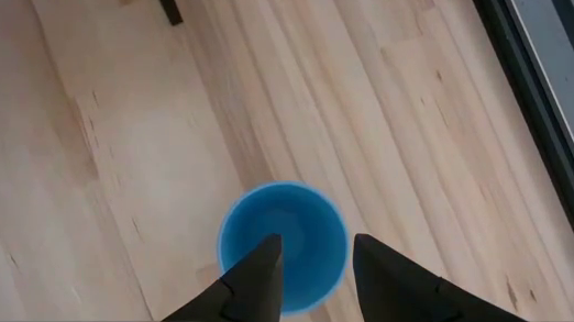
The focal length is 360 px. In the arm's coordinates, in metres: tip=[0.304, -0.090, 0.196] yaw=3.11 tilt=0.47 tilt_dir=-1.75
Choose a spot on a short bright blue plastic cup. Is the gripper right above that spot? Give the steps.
Short bright blue plastic cup: at (264, 217)
Going straight down, the gripper lands at: (283, 232)
Gap right in the picture: about -0.017 m
Gap up in the picture: about 0.012 m
Picture right, in the arm's axes = (cos(yaw), sin(yaw)) = (cos(3.11), sin(3.11)) = (-1.000, 0.032)
Picture up, in the arm's axes = (-sin(yaw), cos(yaw)) = (-0.032, -1.000)
Move = gap right * picture right + gap up * picture up = -0.017 * (-1.000, 0.032) + 0.012 * (-0.032, -1.000) = (0.017, -0.013) m
Goal = tip + move = (0.304, -0.090) + (0.017, -0.013) = (0.321, -0.103) m
Distance to move = sqrt(0.017^2 + (-0.013)^2) = 0.021 m
Lined up (within 0.02 m)? 0.021 >= 0.02, so no
